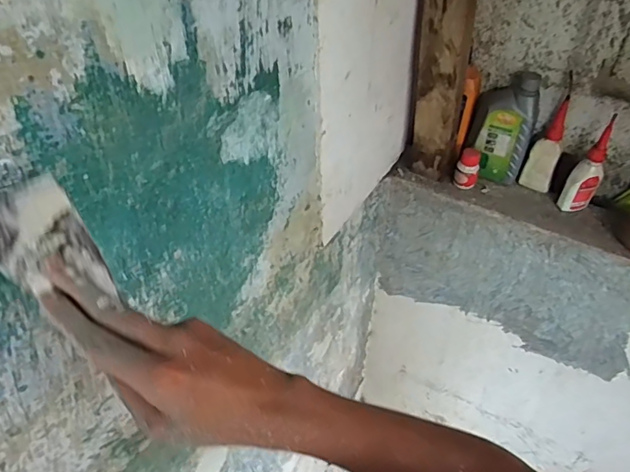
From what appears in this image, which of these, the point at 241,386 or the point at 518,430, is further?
the point at 518,430

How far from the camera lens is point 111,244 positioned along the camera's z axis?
43.4cm

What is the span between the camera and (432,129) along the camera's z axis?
2.987 feet

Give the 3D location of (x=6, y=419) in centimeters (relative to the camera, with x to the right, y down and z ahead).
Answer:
(-24.2, 14.4, 40.3)

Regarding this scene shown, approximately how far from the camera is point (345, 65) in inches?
26.31

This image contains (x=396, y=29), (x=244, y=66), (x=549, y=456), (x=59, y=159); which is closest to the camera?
(x=59, y=159)

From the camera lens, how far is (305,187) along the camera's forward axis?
2.345 ft

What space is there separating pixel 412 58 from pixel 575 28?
0.260 meters

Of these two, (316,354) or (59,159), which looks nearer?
(59,159)

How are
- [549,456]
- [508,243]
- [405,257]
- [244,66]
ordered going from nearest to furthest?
[244,66] < [508,243] < [405,257] < [549,456]

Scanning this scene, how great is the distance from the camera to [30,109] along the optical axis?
33.0cm

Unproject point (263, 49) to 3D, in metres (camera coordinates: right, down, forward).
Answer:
(-0.052, -0.191, 0.516)

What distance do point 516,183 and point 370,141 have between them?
0.344 metres

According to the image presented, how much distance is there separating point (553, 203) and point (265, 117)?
0.624 meters

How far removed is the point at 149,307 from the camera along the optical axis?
50.3cm

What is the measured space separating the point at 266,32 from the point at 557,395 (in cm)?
100.4

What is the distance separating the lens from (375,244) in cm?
109.0

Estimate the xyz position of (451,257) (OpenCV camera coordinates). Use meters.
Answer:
(0.284, 0.045, 1.037)

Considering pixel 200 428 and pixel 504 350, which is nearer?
pixel 200 428

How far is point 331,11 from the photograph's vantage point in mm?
590

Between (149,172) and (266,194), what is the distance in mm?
200

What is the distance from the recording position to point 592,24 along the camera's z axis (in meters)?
0.777

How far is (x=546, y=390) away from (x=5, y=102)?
1.149 m
